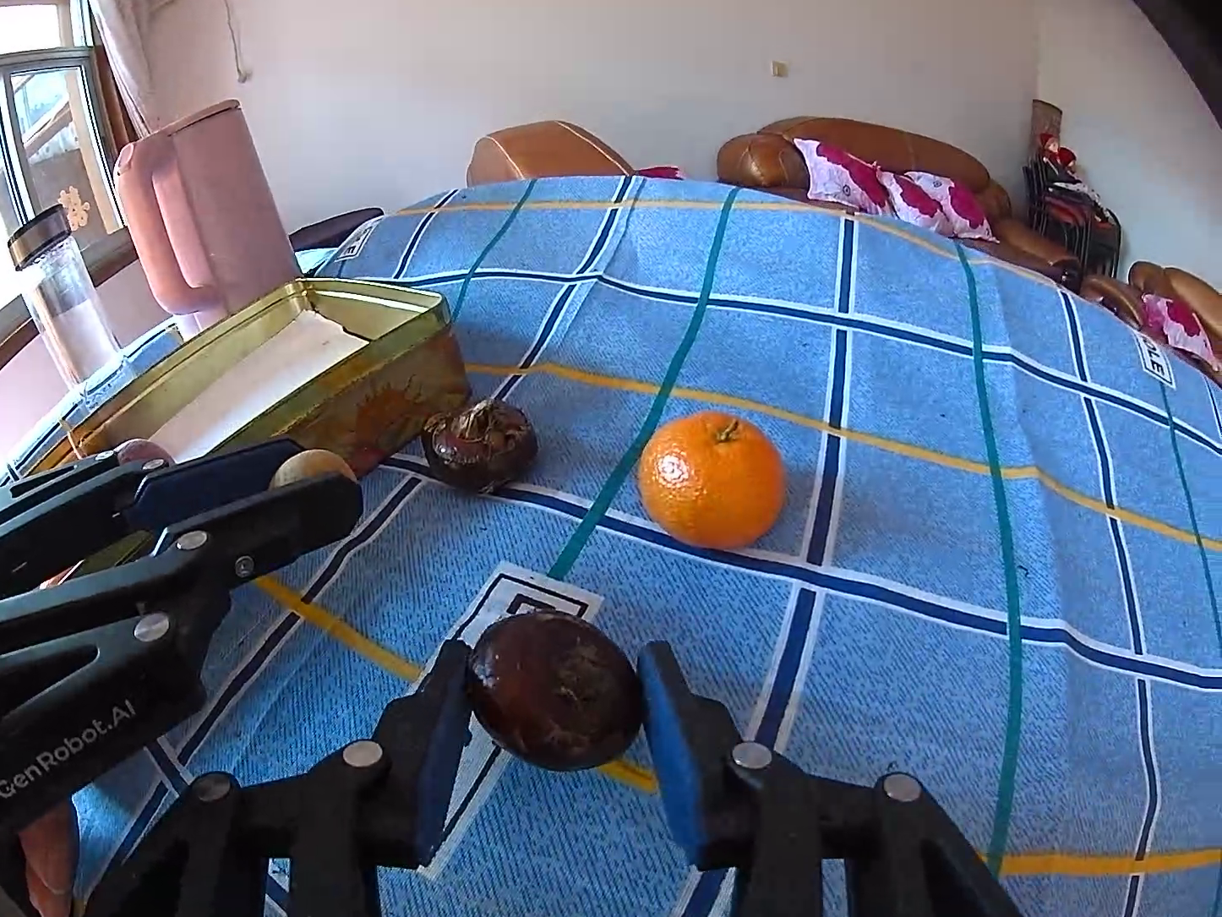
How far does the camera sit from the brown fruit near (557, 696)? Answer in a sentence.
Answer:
The distance between the lens and the brown fruit near (557, 696) is 10.0 centimetres.
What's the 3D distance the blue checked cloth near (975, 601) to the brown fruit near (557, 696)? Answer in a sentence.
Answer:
In the real scene, the blue checked cloth near (975, 601) and the brown fruit near (557, 696) are separated by 14.2 centimetres, point to point.
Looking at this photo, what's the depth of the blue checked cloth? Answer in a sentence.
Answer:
From where the picture was taken, the blue checked cloth is about 12.8 centimetres away.
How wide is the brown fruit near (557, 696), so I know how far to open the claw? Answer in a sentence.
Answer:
To fit around the brown fruit near (557, 696), the fingers should spread 3.9 centimetres.
